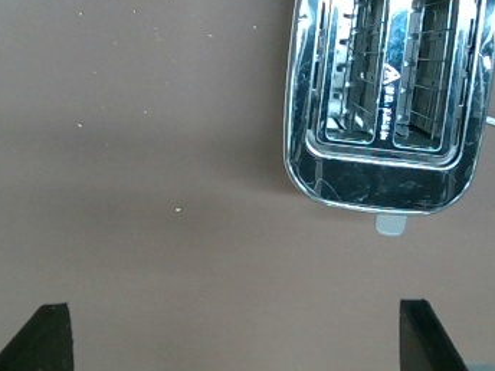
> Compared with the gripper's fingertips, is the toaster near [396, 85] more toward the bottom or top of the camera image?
top
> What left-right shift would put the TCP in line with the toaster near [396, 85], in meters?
right 0.11 meters
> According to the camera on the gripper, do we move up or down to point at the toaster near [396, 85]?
up
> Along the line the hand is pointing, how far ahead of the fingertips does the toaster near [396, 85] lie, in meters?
0.27 meters
